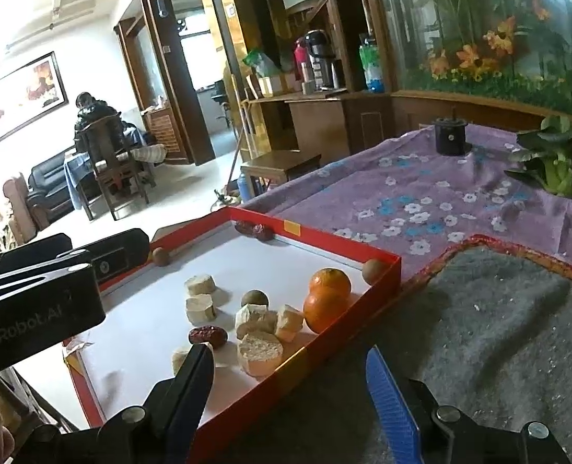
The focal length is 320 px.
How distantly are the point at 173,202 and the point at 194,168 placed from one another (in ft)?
3.282

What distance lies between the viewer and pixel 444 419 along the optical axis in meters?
0.066

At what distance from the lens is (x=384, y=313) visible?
241 mm

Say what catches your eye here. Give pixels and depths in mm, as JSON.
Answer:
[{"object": "red-rimmed white tray", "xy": [333, 248], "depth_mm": 317}, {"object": "grey mat", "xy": [518, 368], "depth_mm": 165}]

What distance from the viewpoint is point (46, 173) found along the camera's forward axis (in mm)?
3583

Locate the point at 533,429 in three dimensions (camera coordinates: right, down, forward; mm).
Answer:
(68, 50, 55)

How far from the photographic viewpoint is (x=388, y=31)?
4.292 ft

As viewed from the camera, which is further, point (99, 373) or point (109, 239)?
point (99, 373)

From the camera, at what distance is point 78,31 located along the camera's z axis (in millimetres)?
3499

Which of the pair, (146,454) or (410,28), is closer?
(146,454)

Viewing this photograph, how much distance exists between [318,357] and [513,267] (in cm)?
20.2

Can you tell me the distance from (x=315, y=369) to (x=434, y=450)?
150mm

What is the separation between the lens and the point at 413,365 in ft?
0.633

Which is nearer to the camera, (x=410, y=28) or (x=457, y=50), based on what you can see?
(x=457, y=50)

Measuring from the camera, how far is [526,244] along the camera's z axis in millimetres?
279

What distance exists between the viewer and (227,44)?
6.742 feet

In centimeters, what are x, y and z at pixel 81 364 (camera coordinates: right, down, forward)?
(-18.4, 11.2, 22.8)

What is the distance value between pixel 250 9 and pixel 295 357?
2.349m
